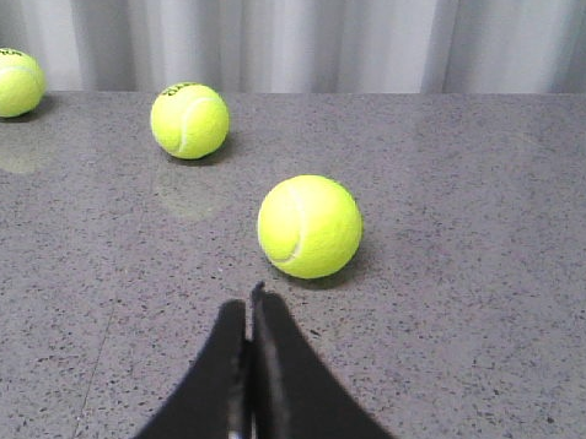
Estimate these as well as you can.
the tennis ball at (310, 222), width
approximately 6.6 cm
